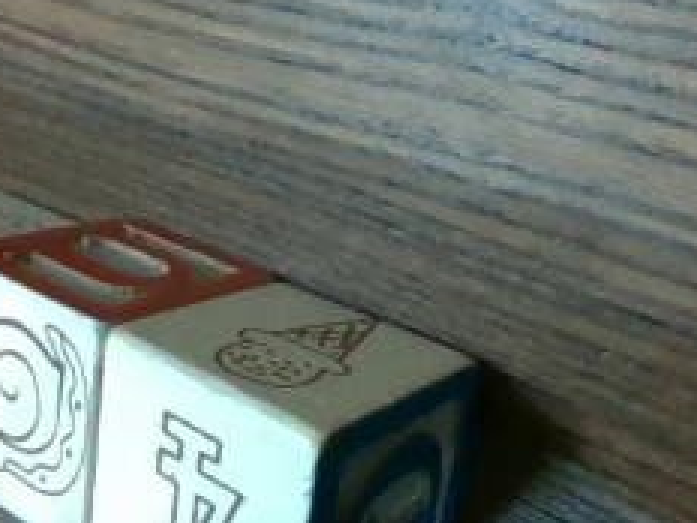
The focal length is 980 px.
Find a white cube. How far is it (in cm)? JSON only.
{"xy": [289, 410], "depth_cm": 9.4}
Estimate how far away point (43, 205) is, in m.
0.155
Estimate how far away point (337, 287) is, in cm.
12.4
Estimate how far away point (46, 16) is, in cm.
14.8
